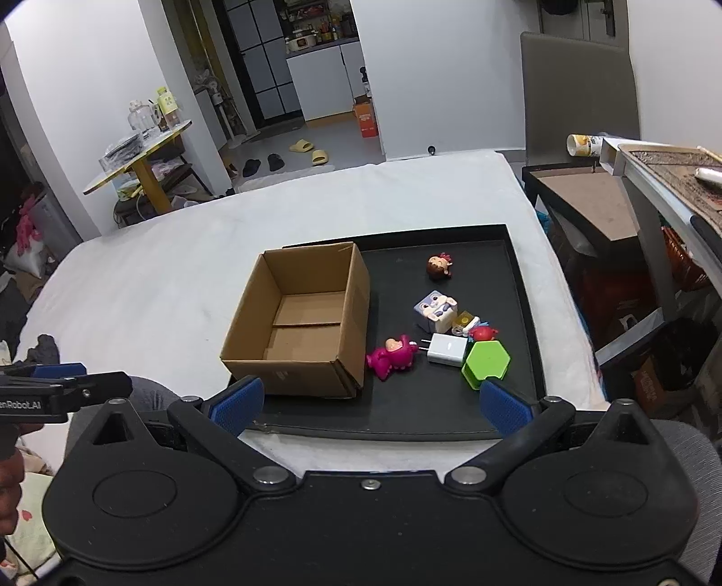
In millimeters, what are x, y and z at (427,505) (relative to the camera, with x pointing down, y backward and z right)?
(35, -49, 10)

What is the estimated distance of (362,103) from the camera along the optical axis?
2063mm

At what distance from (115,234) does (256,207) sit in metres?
0.731

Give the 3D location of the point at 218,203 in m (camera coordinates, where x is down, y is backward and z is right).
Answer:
(-0.293, -0.925, -0.464)

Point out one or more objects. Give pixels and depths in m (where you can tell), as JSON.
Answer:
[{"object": "small red toy", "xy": [483, 334]}, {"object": "black tray", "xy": [519, 279], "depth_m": 0.447}, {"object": "white charger", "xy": [447, 349], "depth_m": 0.404}, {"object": "green hexagonal block", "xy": [486, 362], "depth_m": 0.349}, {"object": "dark side table", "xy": [586, 198], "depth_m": 0.611}, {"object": "purple cube toy", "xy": [435, 309], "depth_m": 0.424}]

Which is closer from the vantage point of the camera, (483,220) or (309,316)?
(309,316)

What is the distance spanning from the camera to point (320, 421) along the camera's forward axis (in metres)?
0.394

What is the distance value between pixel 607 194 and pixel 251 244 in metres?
0.821

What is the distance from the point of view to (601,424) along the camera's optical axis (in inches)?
2.65

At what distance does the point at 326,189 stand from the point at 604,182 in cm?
70.6

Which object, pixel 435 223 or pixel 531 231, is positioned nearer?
pixel 531 231

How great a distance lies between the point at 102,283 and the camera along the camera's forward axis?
793 mm

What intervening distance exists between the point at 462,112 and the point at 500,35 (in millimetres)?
470

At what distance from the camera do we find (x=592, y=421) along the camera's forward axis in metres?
0.073

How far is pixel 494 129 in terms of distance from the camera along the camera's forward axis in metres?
1.515

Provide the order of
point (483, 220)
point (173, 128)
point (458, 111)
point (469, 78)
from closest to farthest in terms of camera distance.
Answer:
point (483, 220) → point (173, 128) → point (469, 78) → point (458, 111)

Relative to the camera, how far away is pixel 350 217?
0.690 meters

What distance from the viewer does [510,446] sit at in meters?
0.065
